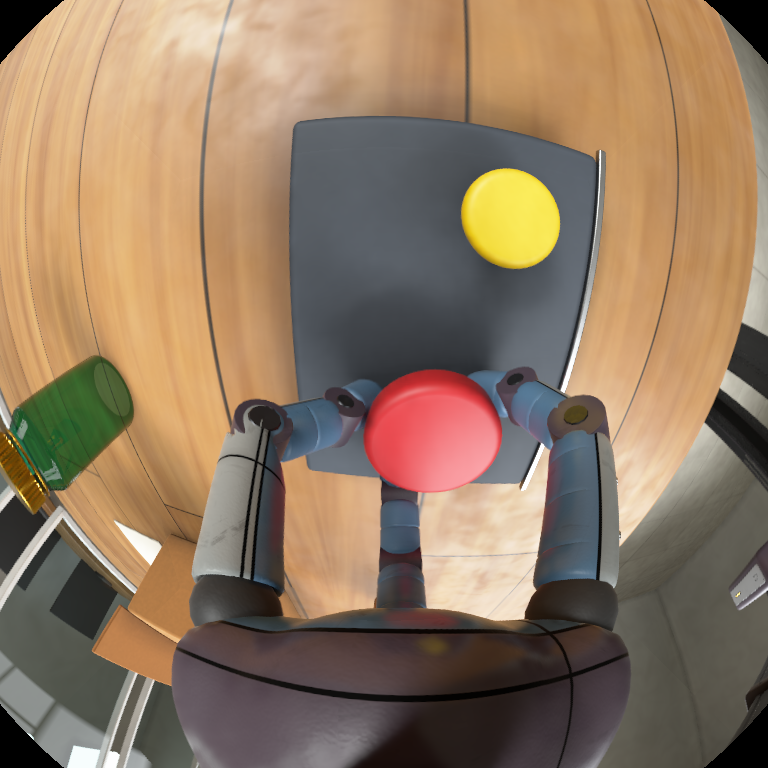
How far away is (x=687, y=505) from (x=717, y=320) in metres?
2.65

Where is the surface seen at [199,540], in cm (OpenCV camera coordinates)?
(-3.8, 3.2, 4.8)

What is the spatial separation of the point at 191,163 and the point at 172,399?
0.539ft

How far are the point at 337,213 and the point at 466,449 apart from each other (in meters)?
0.10

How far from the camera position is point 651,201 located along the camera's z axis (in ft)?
0.33

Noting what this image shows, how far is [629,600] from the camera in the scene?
7.291 ft

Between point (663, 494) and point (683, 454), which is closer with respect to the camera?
point (683, 454)

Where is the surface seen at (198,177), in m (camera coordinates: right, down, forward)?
(-0.103, -0.115, 0.118)

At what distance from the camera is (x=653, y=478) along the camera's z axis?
193 millimetres

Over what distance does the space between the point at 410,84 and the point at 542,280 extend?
4.51 inches

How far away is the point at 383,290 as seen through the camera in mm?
117

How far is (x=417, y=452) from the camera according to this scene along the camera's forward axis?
0.364 ft

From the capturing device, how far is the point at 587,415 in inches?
2.63

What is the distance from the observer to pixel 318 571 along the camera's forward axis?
284 millimetres

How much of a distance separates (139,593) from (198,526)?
0.13m

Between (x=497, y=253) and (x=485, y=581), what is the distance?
33.4cm

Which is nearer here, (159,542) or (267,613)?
(267,613)

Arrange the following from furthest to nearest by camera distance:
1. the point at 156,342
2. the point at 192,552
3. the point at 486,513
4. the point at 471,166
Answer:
the point at 192,552 > the point at 486,513 > the point at 156,342 > the point at 471,166

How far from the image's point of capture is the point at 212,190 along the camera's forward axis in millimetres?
122

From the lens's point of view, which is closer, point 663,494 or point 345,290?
point 345,290

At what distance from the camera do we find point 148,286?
14.9 centimetres

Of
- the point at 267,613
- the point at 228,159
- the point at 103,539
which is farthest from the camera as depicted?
the point at 103,539

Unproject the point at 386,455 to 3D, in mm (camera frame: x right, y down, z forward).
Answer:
(1, 27, 113)
